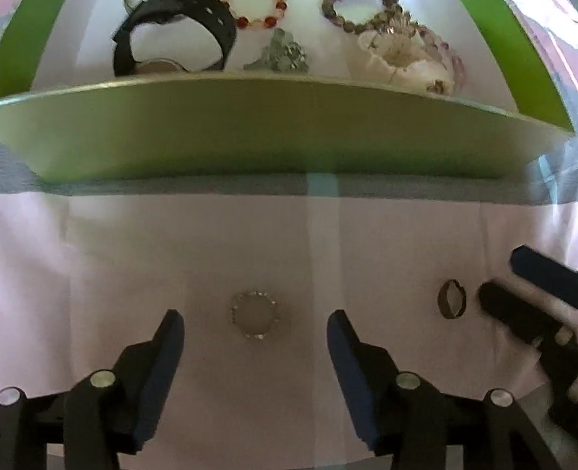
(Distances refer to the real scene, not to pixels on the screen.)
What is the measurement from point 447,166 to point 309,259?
0.095 meters

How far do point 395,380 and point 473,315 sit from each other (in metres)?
0.122

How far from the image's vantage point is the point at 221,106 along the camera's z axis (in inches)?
3.90

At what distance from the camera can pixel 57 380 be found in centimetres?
11.5

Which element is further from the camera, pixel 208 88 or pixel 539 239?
pixel 539 239

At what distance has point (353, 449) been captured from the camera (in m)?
0.139

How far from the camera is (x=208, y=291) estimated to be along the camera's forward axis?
142mm

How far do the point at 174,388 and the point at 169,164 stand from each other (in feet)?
0.325

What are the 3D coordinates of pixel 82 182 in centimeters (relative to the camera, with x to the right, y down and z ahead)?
(-10.0, -2.6, 13.8)

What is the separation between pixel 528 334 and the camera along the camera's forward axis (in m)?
0.114

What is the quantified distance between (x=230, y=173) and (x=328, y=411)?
0.123 metres

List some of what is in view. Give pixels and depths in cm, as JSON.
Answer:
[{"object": "bedspread", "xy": [145, 240], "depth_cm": 14.0}]

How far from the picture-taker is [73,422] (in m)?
0.054

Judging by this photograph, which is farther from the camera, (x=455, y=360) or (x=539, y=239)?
(x=539, y=239)

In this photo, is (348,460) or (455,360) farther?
(455,360)

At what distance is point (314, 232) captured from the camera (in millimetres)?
159

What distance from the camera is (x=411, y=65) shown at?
150mm

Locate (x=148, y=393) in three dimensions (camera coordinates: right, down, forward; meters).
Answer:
(-0.035, 0.041, 0.073)
